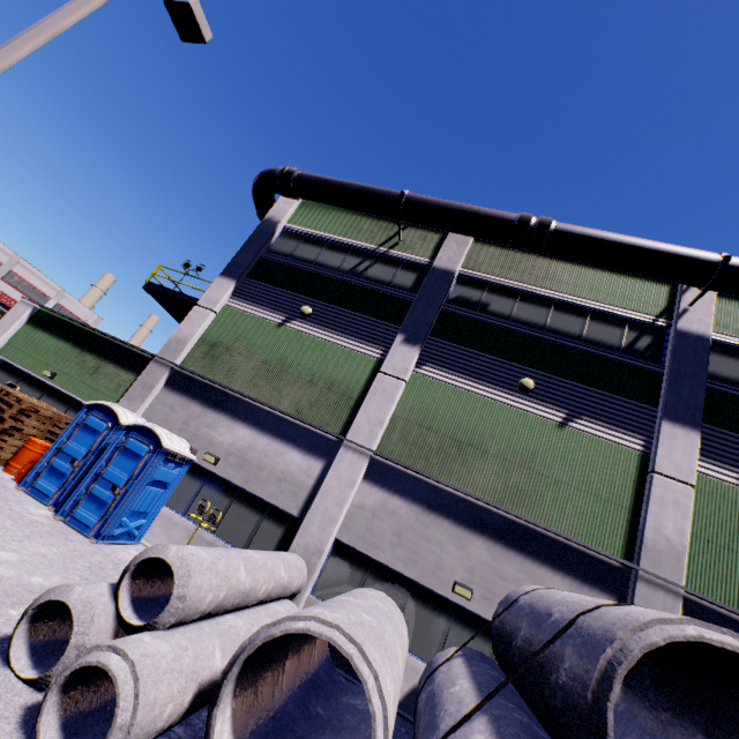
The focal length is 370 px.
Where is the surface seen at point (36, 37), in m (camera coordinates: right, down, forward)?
(-4.88, -4.87, 5.42)

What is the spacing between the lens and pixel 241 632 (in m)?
5.86

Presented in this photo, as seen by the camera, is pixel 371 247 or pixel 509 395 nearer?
pixel 509 395

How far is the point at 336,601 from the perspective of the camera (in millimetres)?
6176

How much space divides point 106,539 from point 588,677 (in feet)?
34.4

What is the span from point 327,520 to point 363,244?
10.6 meters

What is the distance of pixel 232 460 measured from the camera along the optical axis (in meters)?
11.6

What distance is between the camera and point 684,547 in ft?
29.1

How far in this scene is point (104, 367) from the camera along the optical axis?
14.0 meters

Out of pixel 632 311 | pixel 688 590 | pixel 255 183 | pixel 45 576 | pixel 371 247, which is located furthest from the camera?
pixel 255 183

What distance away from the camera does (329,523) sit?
1018cm

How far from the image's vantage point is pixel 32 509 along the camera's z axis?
357 inches

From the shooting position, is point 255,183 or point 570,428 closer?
point 570,428

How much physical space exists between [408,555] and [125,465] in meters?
7.84

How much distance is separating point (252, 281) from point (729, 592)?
17.0 meters

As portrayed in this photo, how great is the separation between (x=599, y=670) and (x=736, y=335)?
12.6 meters

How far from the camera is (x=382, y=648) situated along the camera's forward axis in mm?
5121

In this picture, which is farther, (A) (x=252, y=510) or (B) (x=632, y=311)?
(B) (x=632, y=311)

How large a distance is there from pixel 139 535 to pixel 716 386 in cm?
1700

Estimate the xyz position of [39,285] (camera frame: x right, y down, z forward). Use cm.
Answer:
(-5283, -1342, 5922)

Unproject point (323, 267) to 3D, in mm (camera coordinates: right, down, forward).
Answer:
(-1857, -4161, 15047)

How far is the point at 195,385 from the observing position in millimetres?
13094

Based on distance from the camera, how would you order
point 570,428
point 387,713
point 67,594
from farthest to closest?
1. point 570,428
2. point 67,594
3. point 387,713
